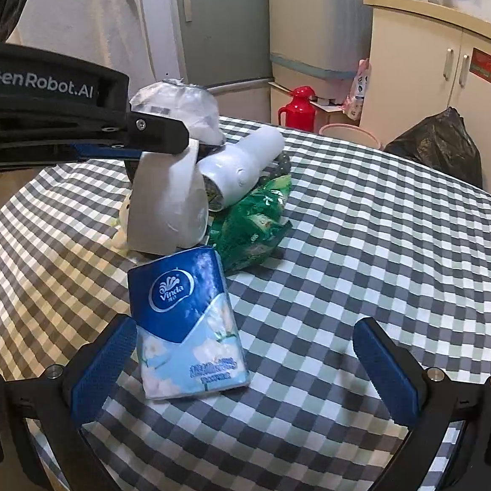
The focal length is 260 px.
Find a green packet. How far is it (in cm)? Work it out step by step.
Location: (250, 220)
Opposite edges: (241, 199), (275, 248)
Size in the image = √((275 - 241)² + (248 - 199)²) = 60 px
Real size ≈ 3.9 cm
Distance from the camera = focal length × real size / size in the image = 260 × 3.9 / 60 = 16.9 cm
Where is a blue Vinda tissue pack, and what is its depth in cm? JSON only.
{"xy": [186, 325], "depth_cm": 11.7}
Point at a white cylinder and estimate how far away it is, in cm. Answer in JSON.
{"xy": [241, 168], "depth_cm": 17.3}
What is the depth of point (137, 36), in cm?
76.9
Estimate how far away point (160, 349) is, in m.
0.113
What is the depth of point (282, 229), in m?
0.159
